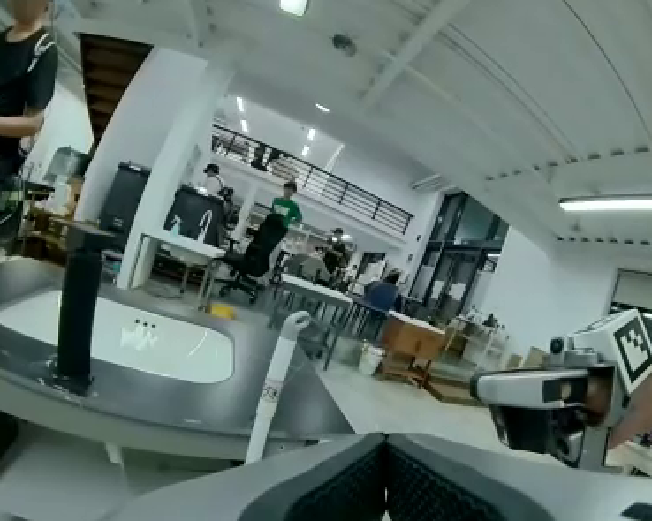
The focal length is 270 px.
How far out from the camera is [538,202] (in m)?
2.883

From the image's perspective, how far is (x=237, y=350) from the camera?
558mm

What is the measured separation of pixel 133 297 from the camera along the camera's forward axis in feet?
2.193

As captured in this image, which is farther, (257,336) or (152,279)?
(152,279)

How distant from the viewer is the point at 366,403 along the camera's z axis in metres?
2.049

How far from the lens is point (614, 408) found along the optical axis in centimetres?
12.2

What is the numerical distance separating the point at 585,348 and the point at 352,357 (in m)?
3.002

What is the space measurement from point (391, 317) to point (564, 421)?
2992mm

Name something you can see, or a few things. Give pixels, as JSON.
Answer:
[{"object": "handle", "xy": [276, 382]}]

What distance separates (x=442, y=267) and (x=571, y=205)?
348.9 centimetres

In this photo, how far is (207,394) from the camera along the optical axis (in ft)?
1.160

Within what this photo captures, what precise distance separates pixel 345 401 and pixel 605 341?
7.047 feet

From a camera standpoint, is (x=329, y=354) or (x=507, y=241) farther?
(x=507, y=241)

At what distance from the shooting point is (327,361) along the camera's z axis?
2.589 metres

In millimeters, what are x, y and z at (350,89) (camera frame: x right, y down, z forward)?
(196, -1806, 2643)

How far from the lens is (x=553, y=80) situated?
137.8 cm

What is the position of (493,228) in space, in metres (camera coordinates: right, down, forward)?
(3.417, -0.767, 4.879)

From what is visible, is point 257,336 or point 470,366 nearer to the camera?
point 257,336
